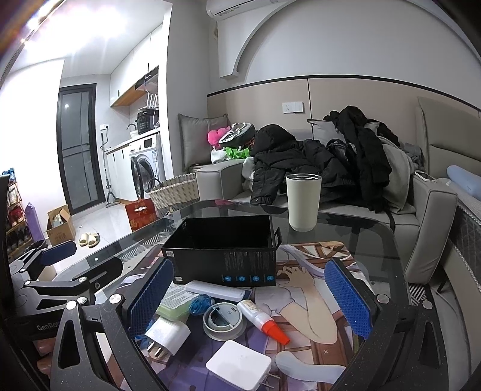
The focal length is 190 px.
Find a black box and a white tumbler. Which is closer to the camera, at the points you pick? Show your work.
Black box: pixel (228, 251), depth ≈ 25.0 cm
White tumbler: pixel (303, 186), depth ≈ 38.5 cm
Comparison: 25.0 < 38.5
Closer to the camera: black box
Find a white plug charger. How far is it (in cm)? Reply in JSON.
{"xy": [239, 365], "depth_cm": 12.6}
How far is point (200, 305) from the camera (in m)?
0.196
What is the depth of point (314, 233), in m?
0.421
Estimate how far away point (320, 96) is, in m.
1.175
